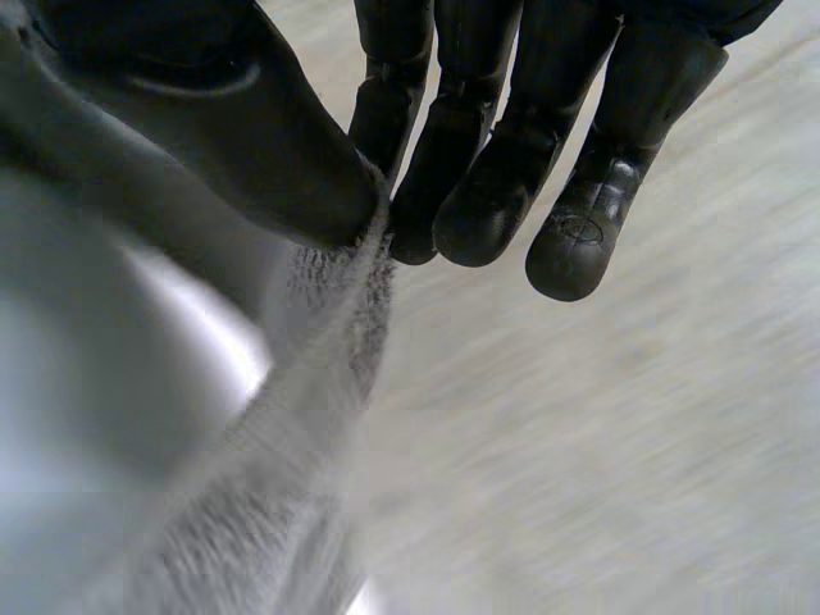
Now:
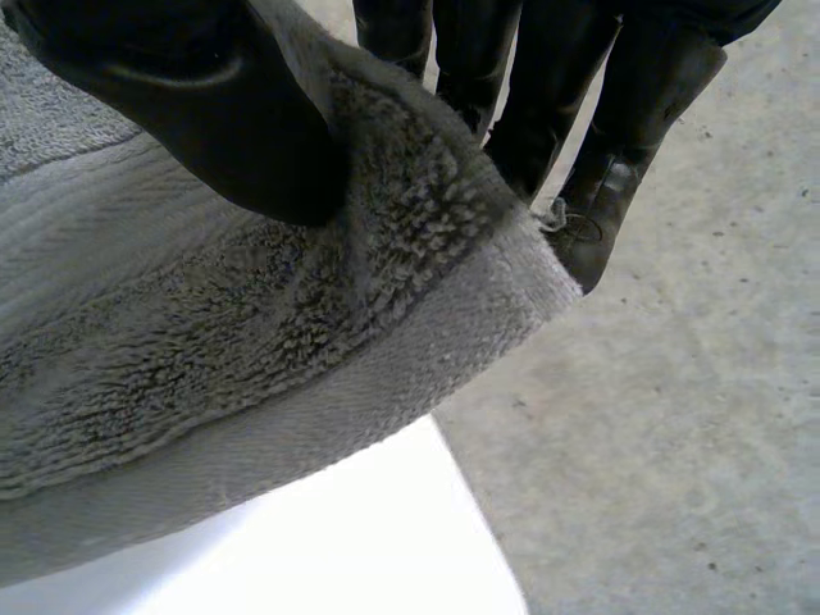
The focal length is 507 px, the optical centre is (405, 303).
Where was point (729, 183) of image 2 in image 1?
[712, 429]
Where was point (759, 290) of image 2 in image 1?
[760, 542]
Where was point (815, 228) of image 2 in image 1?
[801, 480]
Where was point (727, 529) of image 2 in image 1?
out of view
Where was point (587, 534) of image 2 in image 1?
out of view
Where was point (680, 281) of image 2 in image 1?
[680, 528]
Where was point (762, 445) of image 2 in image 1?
out of view
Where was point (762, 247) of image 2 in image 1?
[755, 497]
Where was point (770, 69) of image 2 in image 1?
[730, 328]
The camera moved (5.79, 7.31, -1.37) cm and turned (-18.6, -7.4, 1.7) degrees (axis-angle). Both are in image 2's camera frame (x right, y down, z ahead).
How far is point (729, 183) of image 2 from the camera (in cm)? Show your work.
In image 1: (712, 429)
Lens distortion: small
Corrected for the turn = (712, 429) rotated by (18.6, 7.4, -1.7) degrees = (802, 255)
Shift in x = 802 - 729 = 73 px
Pixels from centre = 802 - 405 = 397 px
Depth = (focal length × move right - pixels from centre × move ahead) / shift = (507 × 5.79 - 397 × (-1.37)) / 73 = (2935.53 - (-543.89)) / 73 = 3479.42 / 73 = 47.7 cm
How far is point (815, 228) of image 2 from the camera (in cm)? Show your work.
In image 1: (801, 480)
Lens distortion: small
Corrected for the turn = (801, 480) rotated by (18.6, 7.4, -1.7) degrees = (894, 305)
Shift in x = 894 - 815 = 79 px
Pixels from centre = 894 - 405 = 489 px
Depth = (focal length × move right - pixels from centre × move ahead) / shift = (507 × 5.79 - 489 × (-1.37)) / 79 = (2935.53 - (-669.93)) / 79 = 3605.46 / 79 = 45.6 cm
